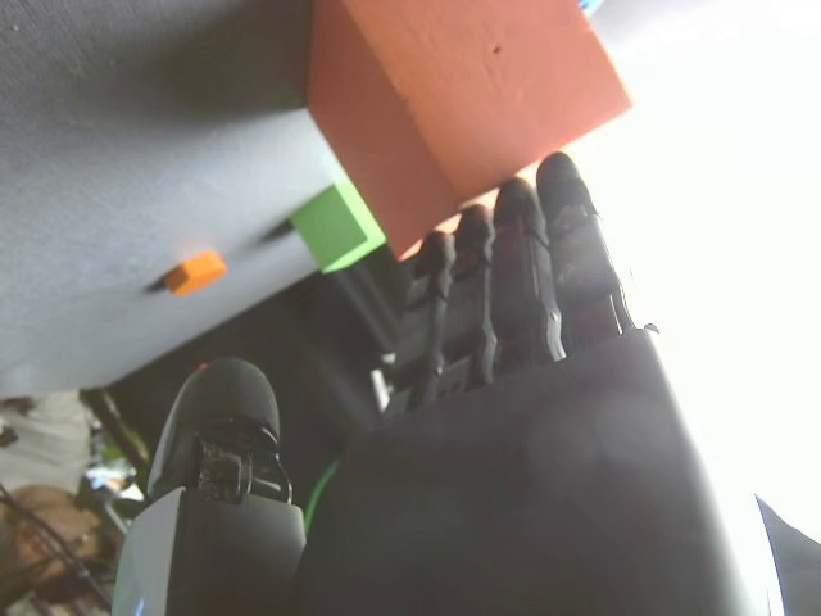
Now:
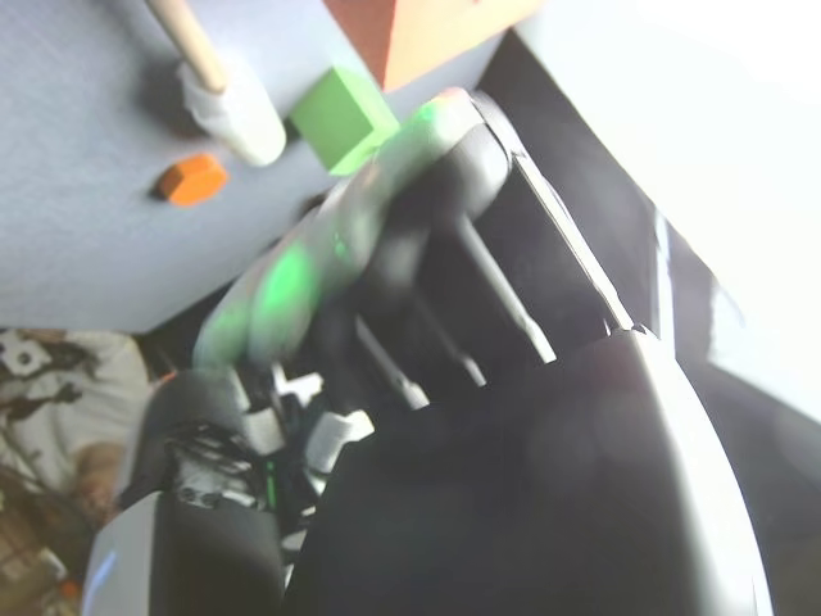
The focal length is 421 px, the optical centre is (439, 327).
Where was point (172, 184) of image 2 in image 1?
[178, 280]
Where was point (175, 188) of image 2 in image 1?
[180, 284]
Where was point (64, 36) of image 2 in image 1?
[122, 199]
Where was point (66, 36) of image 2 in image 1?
[123, 199]
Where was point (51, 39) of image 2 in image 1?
[111, 202]
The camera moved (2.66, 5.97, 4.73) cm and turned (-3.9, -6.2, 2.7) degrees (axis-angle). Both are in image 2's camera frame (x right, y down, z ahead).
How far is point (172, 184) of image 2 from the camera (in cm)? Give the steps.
In image 1: (178, 280)
Lens distortion: small
Corrected for the turn = (178, 280) rotated by (3.9, 6.2, -2.7) degrees = (233, 265)
Parallax in y = 265 - 184 = 81 px
Pixels from centre = 265 - 327 = -62 px
Depth = (focal length * move down - pixels from centre * move ahead) / parallax = (421 * 5.97 - (-62) * 4.73) / 81 = (2513.37 - (-293.26)) / 81 = 2806.63 / 81 = 34.6 cm
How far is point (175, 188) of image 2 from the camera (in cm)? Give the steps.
In image 1: (180, 284)
Lens distortion: small
Corrected for the turn = (180, 284) rotated by (3.9, 6.2, -2.7) degrees = (235, 269)
Parallax in y = 269 - 188 = 81 px
Pixels from centre = 269 - 327 = -58 px
Depth = (focal length * move down - pixels from centre * move ahead) / parallax = (421 * 5.97 - (-58) * 4.73) / 81 = (2513.37 - (-274.34)) / 81 = 2787.71 / 81 = 34.4 cm
